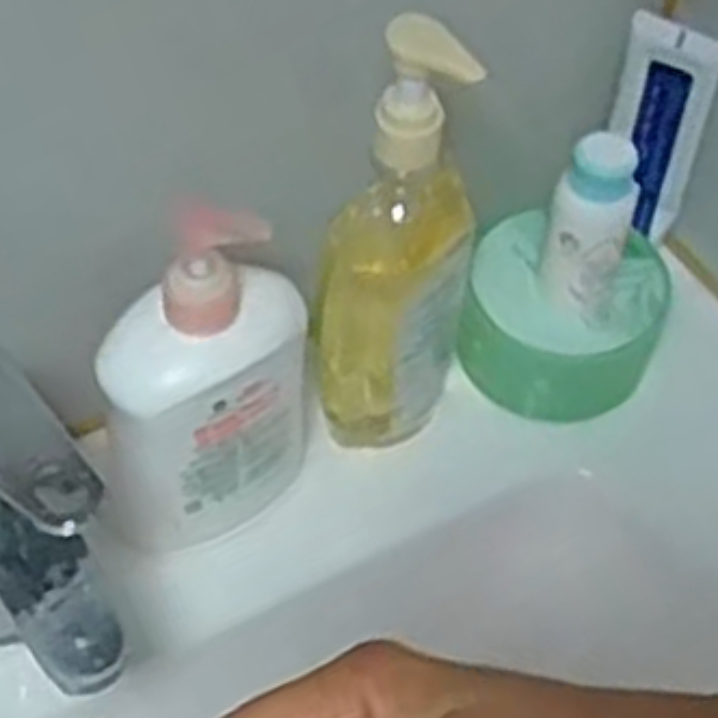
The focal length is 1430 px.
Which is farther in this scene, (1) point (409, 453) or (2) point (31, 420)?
(1) point (409, 453)

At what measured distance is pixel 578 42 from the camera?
67.0 centimetres

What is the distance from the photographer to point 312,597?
67.2 centimetres

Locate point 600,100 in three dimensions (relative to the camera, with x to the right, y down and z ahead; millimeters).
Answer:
(113, -121, 688)

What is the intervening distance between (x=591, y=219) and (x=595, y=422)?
0.107m

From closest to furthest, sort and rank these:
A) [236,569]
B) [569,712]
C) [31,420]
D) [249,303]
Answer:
[569,712] < [31,420] < [249,303] < [236,569]

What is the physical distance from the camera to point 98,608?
50.1 centimetres

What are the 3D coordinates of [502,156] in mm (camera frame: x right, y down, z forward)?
(70, -98, 706)

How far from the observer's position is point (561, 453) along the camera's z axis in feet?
2.281

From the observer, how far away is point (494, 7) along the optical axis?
64.0 cm

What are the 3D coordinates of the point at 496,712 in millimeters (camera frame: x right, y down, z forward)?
(30, 77, 311)

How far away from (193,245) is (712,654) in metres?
0.320

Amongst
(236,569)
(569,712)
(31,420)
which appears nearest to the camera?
(569,712)

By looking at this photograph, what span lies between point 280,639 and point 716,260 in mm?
295

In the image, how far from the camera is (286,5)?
23.76 inches

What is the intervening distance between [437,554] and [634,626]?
9.9cm

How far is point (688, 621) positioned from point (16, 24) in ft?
1.330

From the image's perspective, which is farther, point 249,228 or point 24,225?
point 24,225

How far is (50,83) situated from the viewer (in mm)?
607

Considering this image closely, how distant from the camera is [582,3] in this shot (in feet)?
2.151

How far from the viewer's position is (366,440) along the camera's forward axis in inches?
27.04

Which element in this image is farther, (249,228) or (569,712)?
(249,228)

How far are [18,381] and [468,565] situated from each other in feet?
0.877
